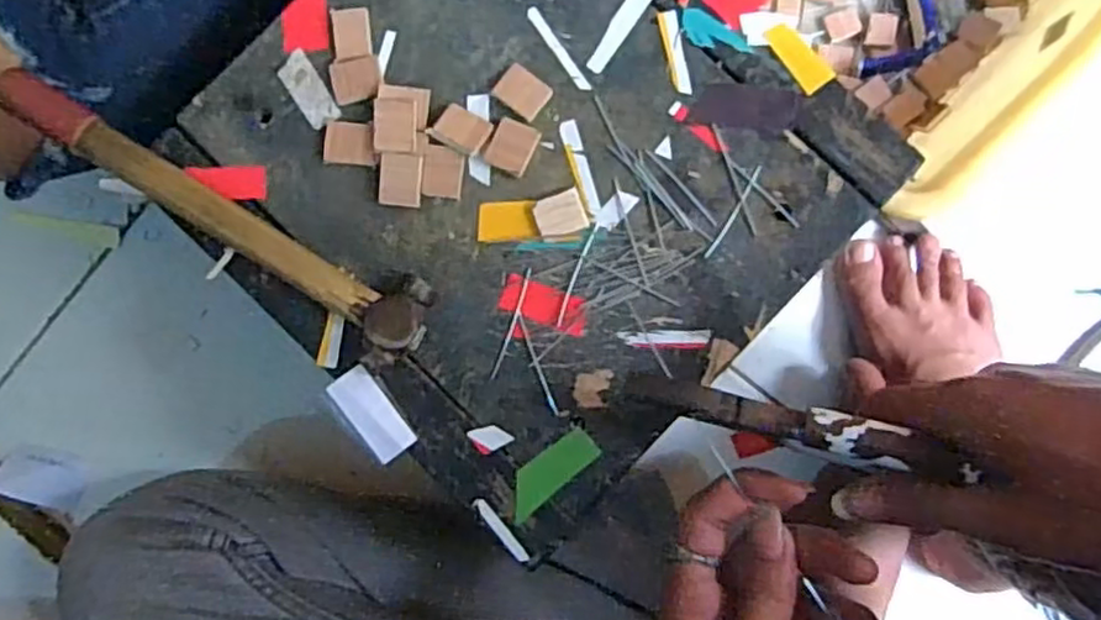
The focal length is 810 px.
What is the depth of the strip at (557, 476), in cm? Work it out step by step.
Edges: (513, 522), (598, 446)
Real span ≈ 5.4 cm
Span in pixels = √((598 − 513)² + (522 − 446)²) = 114 px
Distance = focal length × real span / span in pixels = 810 × 5.4 / 114 = 38.4 cm
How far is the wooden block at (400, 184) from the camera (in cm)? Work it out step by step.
Edges: (401, 153), (401, 207)
Real span ≈ 2.6 cm
Span in pixels = 207 − 153 = 54 px
Distance = focal length × real span / span in pixels = 810 × 2.6 / 54 = 39.0 cm
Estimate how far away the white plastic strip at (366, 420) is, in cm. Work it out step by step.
Edges: (341, 374), (403, 452)
Real span ≈ 4.7 cm
Span in pixels = √((403 − 341)² + (452 − 374)²) = 100 px
Distance = focal length × real span / span in pixels = 810 × 4.7 / 100 = 38.1 cm
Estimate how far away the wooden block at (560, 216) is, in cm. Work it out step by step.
Edges: (535, 225), (584, 206)
Real span ≈ 2.5 cm
Span in pixels = √((584 − 535)² + (225 − 206)²) = 53 px
Distance = focal length × real span / span in pixels = 810 × 2.5 / 53 = 38.2 cm
